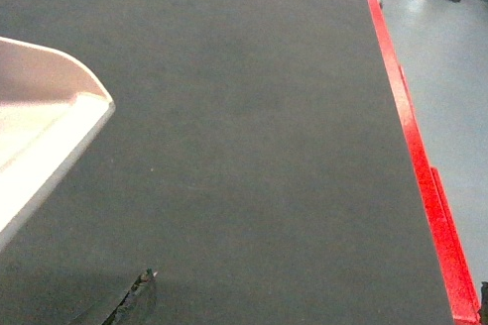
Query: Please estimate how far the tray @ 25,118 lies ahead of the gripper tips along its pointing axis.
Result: 14.5 centimeters
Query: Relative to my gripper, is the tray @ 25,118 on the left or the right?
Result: left
